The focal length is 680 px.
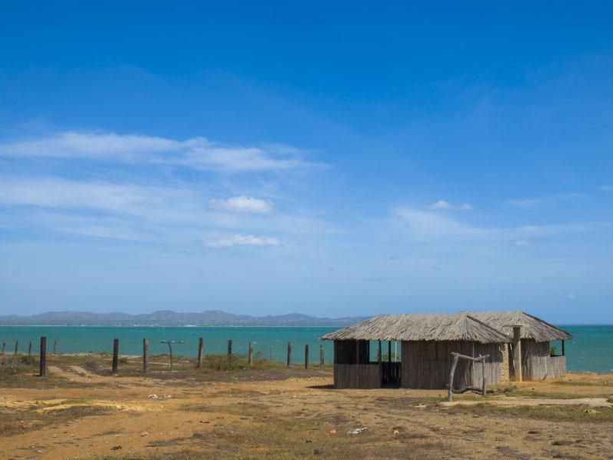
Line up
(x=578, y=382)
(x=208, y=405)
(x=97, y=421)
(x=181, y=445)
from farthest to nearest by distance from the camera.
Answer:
(x=578, y=382), (x=208, y=405), (x=97, y=421), (x=181, y=445)

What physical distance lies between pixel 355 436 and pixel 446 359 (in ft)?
42.5

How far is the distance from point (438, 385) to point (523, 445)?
14.2m

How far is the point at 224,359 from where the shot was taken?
4262 cm

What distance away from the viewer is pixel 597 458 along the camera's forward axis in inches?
492

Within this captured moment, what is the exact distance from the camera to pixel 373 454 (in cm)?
1373

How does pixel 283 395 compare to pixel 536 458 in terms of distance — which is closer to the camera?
pixel 536 458

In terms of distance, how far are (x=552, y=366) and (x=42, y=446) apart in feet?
89.9

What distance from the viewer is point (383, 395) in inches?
1018

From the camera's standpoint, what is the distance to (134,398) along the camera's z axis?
25451 millimetres

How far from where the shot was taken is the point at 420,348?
28.6 meters

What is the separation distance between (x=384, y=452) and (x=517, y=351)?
20870 millimetres

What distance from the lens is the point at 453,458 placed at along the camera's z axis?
42.5 feet

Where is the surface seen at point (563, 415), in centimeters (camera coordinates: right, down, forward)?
(677, 488, 1797)

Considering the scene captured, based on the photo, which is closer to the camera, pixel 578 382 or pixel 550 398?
pixel 550 398

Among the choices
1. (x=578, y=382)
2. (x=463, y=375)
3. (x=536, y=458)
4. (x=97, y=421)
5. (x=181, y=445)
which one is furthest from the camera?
(x=578, y=382)

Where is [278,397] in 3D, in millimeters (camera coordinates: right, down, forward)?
(-1017, 6162, 25216)

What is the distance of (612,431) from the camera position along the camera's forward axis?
15364mm

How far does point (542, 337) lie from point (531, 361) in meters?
1.30

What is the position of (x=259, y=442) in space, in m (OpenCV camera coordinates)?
(-1.06, 4.83, 15.56)

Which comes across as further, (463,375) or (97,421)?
(463,375)

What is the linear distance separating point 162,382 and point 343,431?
19.1 meters

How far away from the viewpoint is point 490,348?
29049 mm
